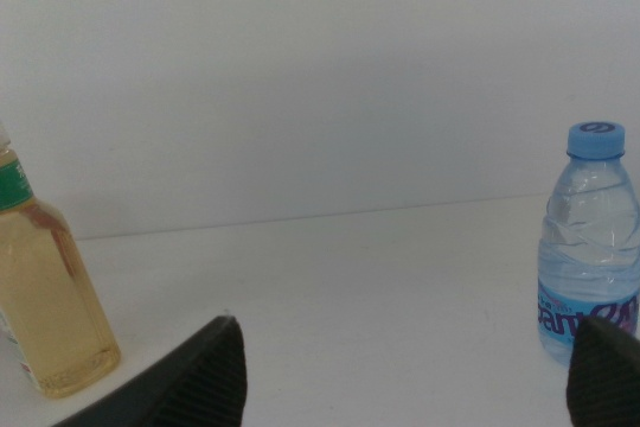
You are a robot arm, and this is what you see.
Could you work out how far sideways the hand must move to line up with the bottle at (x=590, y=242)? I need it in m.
Lining my fingers up with the bottle at (x=590, y=242) takes a sideways move of 0.126 m to the right.

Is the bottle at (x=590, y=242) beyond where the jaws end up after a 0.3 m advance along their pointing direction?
No.

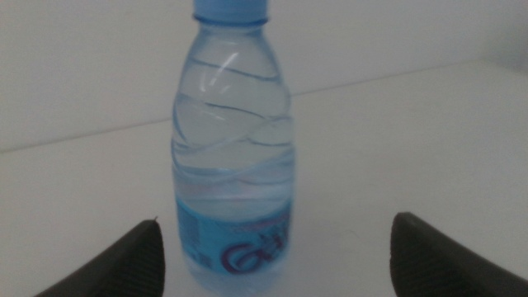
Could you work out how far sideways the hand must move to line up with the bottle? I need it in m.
Lining my fingers up with the bottle takes a sideways move of 0.027 m to the left.

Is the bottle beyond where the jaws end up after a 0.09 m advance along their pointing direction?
No.

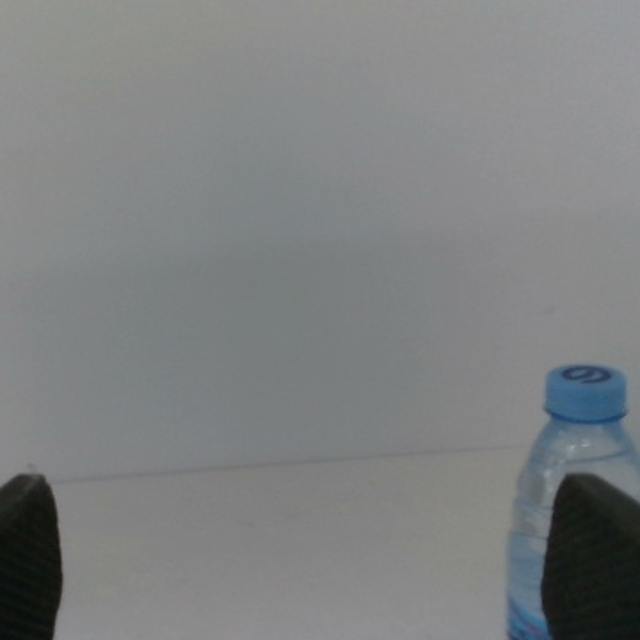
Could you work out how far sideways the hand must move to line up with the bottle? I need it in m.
Lining my fingers up with the bottle takes a sideways move of 0.131 m to the right.

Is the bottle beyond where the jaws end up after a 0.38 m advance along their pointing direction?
No.

